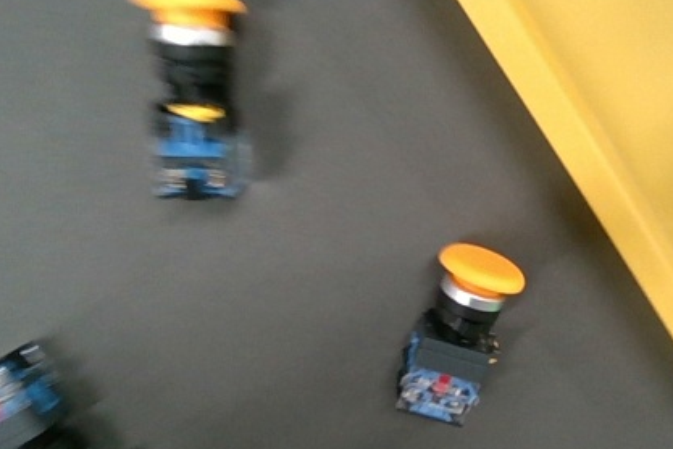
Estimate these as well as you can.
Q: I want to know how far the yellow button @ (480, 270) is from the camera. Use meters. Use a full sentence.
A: Looking through the camera, the yellow button @ (480, 270) is about 0.264 meters away.
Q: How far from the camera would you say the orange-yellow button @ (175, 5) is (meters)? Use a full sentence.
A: From where the picture was taken, the orange-yellow button @ (175, 5) is about 0.226 meters away.
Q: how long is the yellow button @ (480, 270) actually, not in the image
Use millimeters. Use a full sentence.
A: Taking its longest dimension, the yellow button @ (480, 270) measures about 37 millimeters.
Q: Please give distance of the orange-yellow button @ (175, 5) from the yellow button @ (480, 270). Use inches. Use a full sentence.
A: A string stretched from the orange-yellow button @ (175, 5) to the yellow button @ (480, 270) would measure 6.1 inches.
